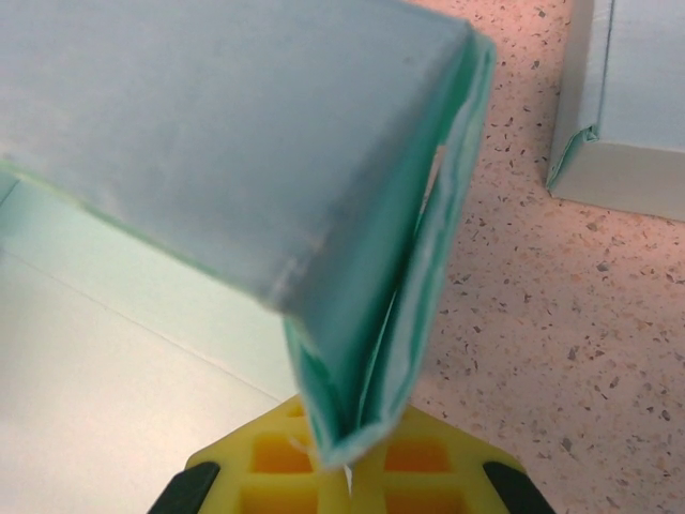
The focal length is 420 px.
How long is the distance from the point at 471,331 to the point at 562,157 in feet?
0.239

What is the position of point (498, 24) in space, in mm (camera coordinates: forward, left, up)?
(208, -77, 119)

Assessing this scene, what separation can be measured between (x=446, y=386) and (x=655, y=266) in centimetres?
9.3

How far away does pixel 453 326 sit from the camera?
163mm

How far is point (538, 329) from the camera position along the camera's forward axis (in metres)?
0.158

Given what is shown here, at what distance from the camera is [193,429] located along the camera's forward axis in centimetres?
13.5

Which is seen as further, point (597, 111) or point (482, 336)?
point (482, 336)

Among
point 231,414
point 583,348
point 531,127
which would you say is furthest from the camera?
point 531,127

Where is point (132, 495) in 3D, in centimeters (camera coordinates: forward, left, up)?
(13.6, 7.0, -7.7)

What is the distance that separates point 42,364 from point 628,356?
0.208 meters

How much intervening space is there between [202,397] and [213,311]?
28 millimetres

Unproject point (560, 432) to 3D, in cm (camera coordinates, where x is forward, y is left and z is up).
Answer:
(14.6, -7.6, -6.0)

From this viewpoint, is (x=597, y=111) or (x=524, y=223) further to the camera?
(x=524, y=223)

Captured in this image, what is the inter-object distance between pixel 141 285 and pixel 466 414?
12.4cm

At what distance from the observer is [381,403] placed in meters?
0.073

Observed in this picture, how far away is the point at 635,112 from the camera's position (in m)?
0.137

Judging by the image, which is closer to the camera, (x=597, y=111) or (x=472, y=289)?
(x=597, y=111)

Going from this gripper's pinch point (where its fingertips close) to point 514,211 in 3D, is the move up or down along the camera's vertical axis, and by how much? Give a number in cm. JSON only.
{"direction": "up", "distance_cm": 5.5}

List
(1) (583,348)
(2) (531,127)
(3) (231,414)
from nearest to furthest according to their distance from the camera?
(3) (231,414) < (1) (583,348) < (2) (531,127)

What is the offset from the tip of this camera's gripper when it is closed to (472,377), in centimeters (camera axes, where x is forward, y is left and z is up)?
(6.3, -4.7, -0.9)

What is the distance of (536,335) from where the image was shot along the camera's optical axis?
158 millimetres

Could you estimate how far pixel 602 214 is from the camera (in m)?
0.169

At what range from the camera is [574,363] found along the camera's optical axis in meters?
0.153

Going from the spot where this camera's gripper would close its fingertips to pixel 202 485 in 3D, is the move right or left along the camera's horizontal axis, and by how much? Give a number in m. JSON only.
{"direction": "left", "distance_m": 0.021}

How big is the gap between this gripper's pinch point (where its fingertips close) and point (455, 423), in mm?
75

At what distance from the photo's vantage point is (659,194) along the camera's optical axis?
151 mm

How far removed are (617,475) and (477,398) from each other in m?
0.050
